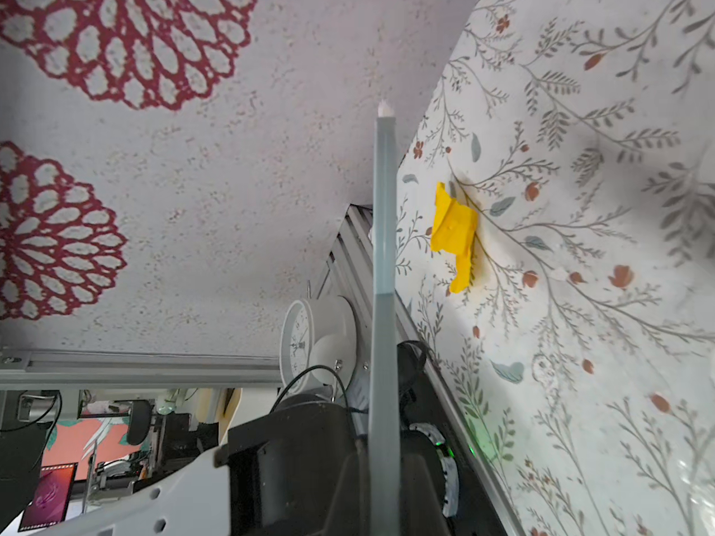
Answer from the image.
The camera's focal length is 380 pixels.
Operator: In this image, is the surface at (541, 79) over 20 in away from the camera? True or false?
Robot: false
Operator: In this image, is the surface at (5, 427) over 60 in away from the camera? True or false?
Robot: false
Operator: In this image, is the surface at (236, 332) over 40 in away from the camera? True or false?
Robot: false
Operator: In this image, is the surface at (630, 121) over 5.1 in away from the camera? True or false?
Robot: true
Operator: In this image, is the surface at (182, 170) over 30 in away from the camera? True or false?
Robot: false
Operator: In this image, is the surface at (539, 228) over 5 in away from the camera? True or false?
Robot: true
